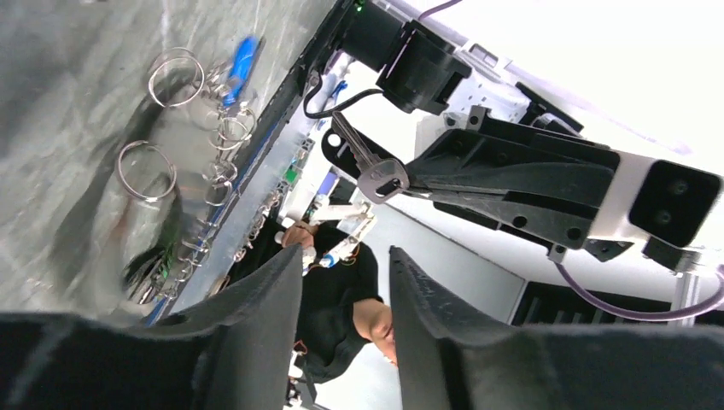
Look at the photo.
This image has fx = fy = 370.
Operator: Tell me if the surface at (151,241) is farther away than the surface at (198,393). Reply YES or NO.
Robot: YES
Operator: Estimate the camera's range to the surface at (300,145). Give it in millimetres.
Robot: Around 830 millimetres
Operator: Work out how much farther the surface at (614,217) lies from the camera than the surface at (297,275) does. Give it in millimetres.
Robot: Around 68 millimetres
Operator: Is the surface at (474,175) farther from the camera than the surface at (696,62), or is it the other way around?
Robot: The surface at (696,62)
